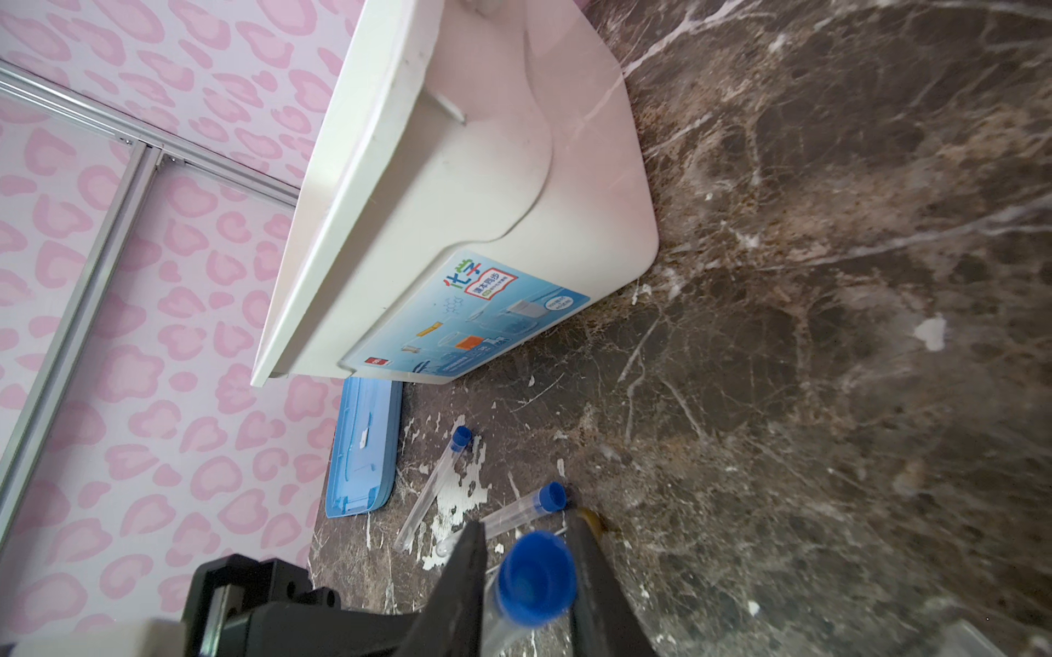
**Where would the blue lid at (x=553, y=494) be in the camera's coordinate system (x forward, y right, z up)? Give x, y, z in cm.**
23.4, 1.9, -9.8

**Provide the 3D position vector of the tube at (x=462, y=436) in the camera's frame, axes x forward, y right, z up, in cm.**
33.6, -5.5, -9.2

